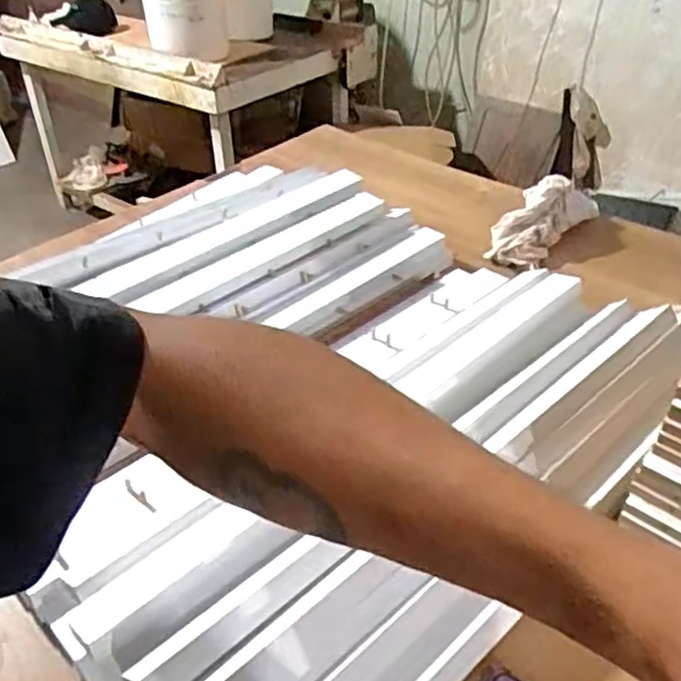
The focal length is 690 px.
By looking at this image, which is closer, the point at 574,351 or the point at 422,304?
the point at 574,351

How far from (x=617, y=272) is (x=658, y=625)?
3.931 ft

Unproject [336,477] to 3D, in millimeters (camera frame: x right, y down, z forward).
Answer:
(-1, 49, 250)

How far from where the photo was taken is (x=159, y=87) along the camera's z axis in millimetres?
2386

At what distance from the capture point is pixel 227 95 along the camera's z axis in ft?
7.470

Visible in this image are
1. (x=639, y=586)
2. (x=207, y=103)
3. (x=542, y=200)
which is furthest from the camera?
(x=207, y=103)

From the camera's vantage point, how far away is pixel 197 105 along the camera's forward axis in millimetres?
2327

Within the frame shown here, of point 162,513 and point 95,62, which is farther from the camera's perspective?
point 95,62

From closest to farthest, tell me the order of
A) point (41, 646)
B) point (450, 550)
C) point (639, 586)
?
1. point (639, 586)
2. point (450, 550)
3. point (41, 646)

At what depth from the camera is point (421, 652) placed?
23.31 inches

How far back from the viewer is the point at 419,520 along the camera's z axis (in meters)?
0.233

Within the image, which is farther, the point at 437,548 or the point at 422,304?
the point at 422,304

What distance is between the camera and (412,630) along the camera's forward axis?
59.9 centimetres

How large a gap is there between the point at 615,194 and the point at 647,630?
2808 mm

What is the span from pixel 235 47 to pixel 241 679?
2.460 meters

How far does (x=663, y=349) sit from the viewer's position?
0.907m

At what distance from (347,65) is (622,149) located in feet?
3.625

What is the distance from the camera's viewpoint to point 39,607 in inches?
26.40

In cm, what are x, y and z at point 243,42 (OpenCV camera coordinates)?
(-36.1, -110.7, 257.7)

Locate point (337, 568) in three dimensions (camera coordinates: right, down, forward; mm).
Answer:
(-2, 198, 605)

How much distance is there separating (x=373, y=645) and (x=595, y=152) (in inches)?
99.92

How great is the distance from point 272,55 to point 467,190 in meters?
1.460

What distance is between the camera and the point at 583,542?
20.3cm
